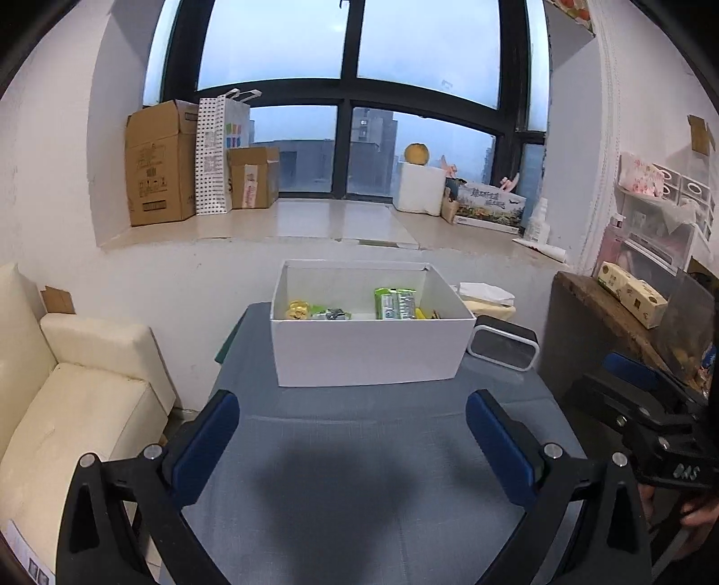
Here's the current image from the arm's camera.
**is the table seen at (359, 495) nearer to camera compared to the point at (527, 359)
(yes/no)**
yes

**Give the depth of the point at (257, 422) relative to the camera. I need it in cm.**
32.8 cm

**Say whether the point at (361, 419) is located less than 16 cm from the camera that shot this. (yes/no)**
no

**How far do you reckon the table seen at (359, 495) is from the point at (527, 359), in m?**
0.373 m

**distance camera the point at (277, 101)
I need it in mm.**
811 mm

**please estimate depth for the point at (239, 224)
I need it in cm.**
66.1 cm

